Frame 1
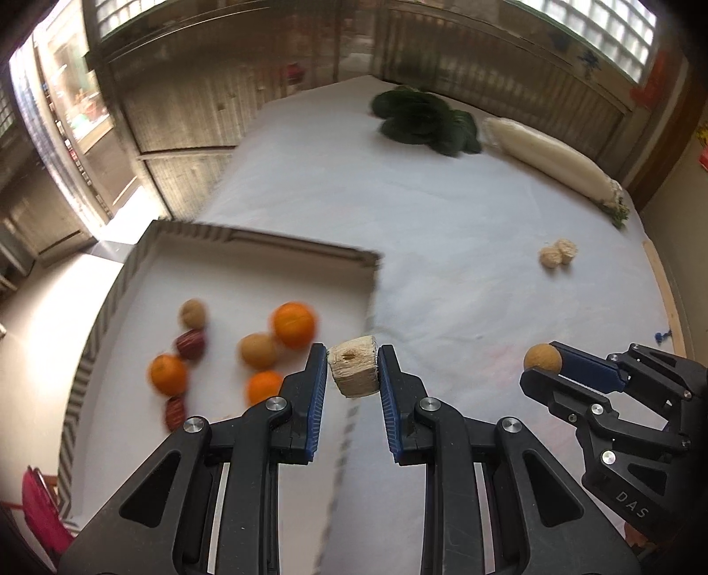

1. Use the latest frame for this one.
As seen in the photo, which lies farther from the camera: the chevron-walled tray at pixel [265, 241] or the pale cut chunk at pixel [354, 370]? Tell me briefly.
It's the chevron-walled tray.
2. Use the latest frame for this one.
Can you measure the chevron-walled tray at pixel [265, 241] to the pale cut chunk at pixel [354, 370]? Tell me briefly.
0.146 meters
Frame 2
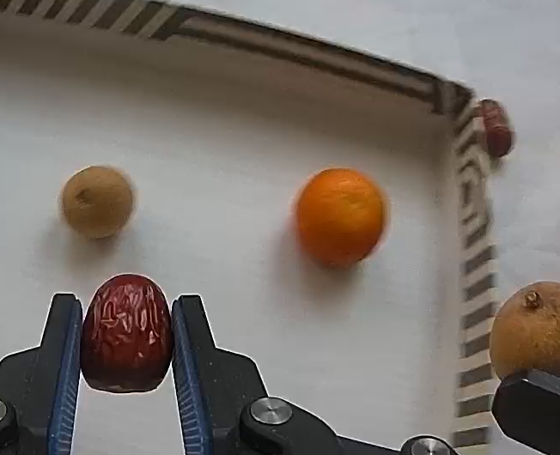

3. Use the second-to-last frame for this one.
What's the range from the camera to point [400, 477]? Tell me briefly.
It's roughly 0.154 meters from the lens.
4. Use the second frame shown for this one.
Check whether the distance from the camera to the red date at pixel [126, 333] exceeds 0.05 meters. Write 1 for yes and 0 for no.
1
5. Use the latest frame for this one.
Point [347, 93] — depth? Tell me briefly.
Its depth is about 0.215 meters.
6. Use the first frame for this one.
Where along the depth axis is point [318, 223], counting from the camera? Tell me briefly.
Approximately 0.259 meters.
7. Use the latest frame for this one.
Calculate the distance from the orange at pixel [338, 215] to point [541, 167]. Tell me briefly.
That's roughly 0.146 meters.
